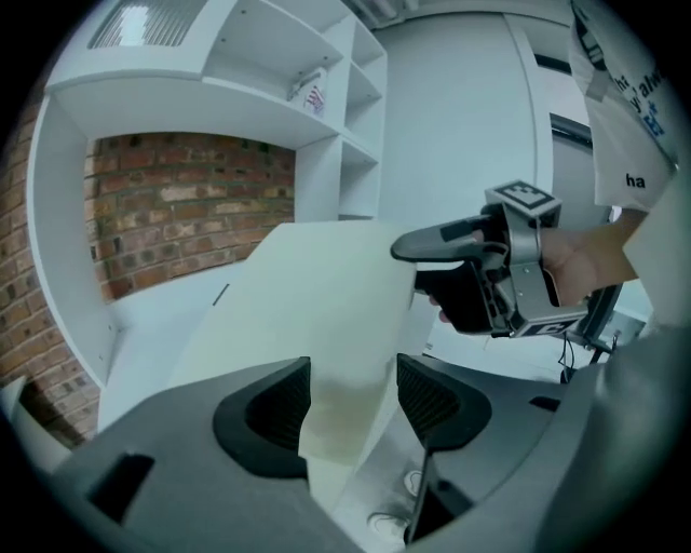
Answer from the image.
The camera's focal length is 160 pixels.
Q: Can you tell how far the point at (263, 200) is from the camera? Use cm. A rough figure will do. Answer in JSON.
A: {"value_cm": 57}
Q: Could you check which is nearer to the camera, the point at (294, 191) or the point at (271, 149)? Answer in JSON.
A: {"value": "point at (271, 149)"}
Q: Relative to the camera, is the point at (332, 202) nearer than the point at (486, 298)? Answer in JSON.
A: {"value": false}
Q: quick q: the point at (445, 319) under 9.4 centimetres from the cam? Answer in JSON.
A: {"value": false}
